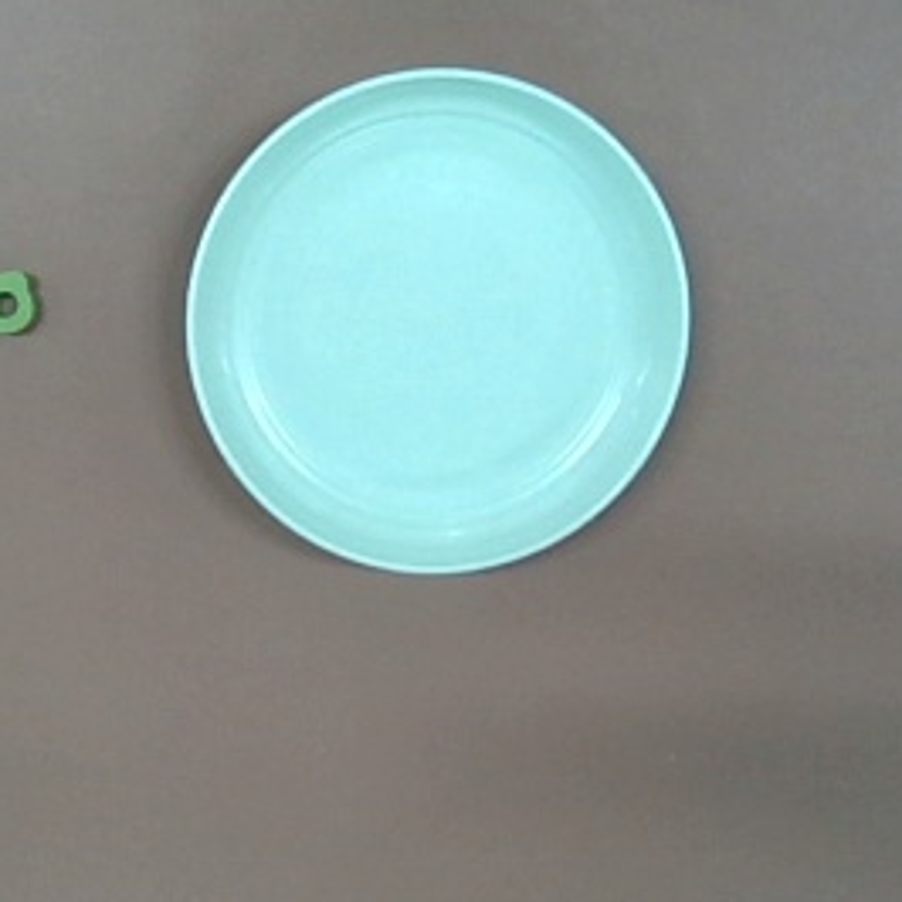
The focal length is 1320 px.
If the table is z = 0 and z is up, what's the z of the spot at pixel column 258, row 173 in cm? ~2.1 centimetres
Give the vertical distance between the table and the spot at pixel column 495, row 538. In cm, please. ~1.6 centimetres
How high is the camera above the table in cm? ~54.9 centimetres
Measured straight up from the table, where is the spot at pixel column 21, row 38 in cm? ~0.0 centimetres
